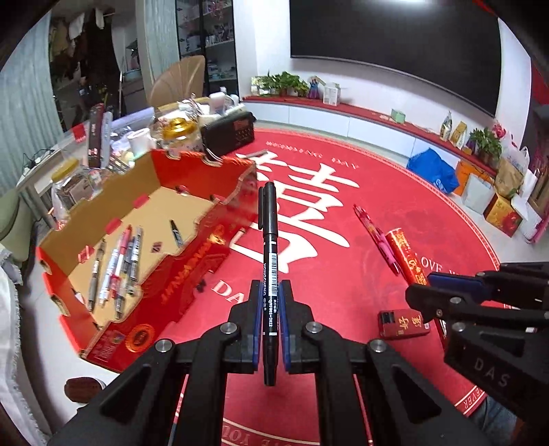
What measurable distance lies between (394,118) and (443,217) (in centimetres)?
149.5

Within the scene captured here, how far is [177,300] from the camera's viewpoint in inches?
7.76

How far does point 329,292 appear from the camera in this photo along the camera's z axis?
9.16 inches

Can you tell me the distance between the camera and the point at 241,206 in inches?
10.37

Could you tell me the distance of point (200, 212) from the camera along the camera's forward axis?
0.335m

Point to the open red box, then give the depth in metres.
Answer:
(192, 247), 0.196 metres

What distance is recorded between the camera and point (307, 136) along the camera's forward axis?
1.876 feet

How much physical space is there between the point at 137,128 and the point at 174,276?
0.544 metres

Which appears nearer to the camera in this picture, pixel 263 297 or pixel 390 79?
pixel 263 297

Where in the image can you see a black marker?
[270, 261]

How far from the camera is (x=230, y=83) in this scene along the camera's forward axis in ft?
5.783

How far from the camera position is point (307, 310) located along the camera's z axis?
0.305 feet

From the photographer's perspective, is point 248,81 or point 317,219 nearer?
point 317,219

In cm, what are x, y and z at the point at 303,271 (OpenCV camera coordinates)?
(4.2, 4.7, 25.5)

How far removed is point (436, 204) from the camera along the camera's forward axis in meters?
0.347

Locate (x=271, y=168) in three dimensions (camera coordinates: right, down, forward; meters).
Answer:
(0.004, -0.139, 0.433)

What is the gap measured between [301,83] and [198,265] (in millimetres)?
2033

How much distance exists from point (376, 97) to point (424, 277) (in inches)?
76.20

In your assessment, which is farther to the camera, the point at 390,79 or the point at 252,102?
the point at 252,102
